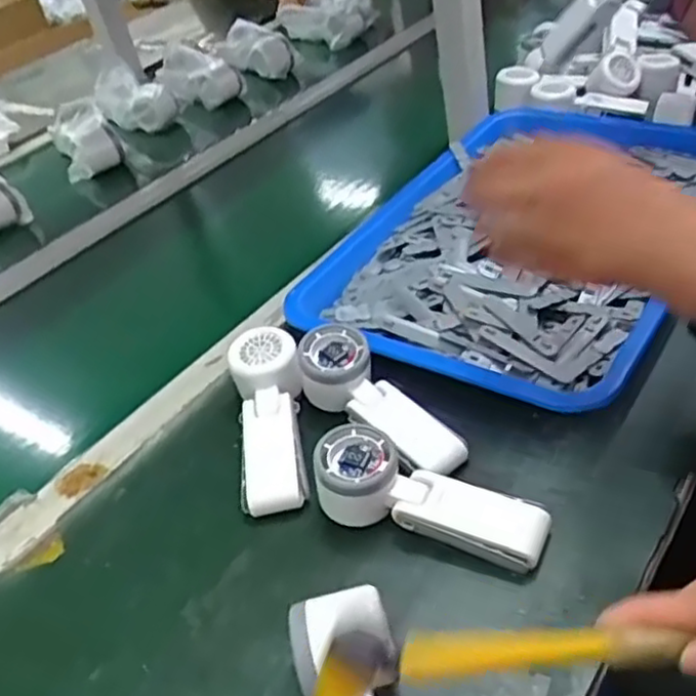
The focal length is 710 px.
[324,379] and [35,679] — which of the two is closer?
[35,679]

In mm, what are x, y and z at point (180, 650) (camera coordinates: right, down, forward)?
(-110, 200, 469)

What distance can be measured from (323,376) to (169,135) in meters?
0.785

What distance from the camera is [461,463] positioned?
53.4 centimetres

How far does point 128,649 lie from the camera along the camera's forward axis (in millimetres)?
477

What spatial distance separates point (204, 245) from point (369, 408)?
977 mm

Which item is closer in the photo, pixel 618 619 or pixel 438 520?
pixel 618 619

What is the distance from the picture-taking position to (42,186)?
126.0 centimetres

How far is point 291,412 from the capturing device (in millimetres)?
581

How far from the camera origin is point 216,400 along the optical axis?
643 mm

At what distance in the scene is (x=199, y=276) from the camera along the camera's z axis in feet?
5.099

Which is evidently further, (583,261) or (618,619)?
(583,261)

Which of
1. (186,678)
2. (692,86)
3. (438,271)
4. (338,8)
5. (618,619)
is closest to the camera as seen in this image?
(618,619)

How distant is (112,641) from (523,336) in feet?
1.260

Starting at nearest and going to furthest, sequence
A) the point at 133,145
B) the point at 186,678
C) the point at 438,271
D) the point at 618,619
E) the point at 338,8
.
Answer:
the point at 618,619 → the point at 186,678 → the point at 438,271 → the point at 133,145 → the point at 338,8

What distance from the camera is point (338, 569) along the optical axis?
0.492 m

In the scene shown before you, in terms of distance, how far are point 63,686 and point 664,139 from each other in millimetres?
802

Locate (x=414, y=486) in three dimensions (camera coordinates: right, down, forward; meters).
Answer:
(0.047, 0.098, 0.497)

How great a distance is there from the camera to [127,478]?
23.48 inches

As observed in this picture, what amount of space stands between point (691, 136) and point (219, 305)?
1.089 m

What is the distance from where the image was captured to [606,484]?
19.82 inches

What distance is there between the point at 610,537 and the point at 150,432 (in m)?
0.397

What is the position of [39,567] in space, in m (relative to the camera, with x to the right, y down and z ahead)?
(-0.227, 0.163, 0.543)
